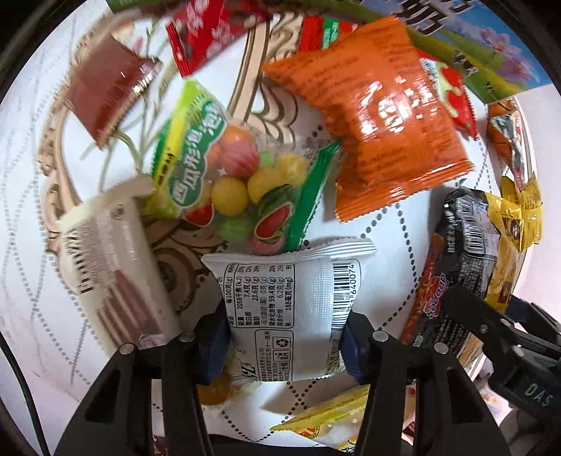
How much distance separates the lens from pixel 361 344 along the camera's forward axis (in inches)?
3.09

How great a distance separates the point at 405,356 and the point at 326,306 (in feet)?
0.136

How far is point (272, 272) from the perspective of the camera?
0.302 ft

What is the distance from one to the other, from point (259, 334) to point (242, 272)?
1.21 inches

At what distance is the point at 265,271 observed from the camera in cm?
9.3

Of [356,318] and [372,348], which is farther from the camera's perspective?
[356,318]

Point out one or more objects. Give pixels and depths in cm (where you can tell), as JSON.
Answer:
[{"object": "orange packet", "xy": [372, 116]}, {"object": "beige biscuit packet", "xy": [109, 260]}, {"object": "white snack packet", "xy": [291, 281], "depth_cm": 9.0}, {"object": "fruit candy bag", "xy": [224, 168]}, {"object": "brown packet", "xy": [109, 91]}]

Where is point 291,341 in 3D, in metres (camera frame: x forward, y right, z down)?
(0.093, 0.004, 0.048)

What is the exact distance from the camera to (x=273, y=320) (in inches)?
3.58

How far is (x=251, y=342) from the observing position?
94 mm

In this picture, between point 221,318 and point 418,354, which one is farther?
point 221,318

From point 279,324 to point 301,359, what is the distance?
0.083 ft

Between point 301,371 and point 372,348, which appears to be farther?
point 301,371

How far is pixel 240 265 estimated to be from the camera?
98mm

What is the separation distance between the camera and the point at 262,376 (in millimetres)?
99

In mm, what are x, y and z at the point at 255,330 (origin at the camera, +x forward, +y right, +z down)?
(93, -12, 42)

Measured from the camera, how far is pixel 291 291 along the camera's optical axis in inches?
3.52

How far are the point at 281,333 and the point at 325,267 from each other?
36 mm
